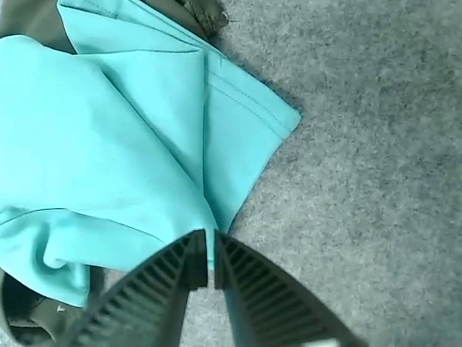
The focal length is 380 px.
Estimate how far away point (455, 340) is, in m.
0.257
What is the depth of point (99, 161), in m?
0.180
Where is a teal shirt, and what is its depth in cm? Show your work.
Position in the image: (134, 142)
Opposite edges: (12, 275), (167, 19)
Span in pixels = sqrt((167 - 12)^2 + (275 - 19)^2) = 299 px
Real span ≈ 15.1 cm
Depth = focal length * real span / span in pixels = 380 * 15.1 / 299 = 19.2 cm
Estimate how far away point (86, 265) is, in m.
0.209
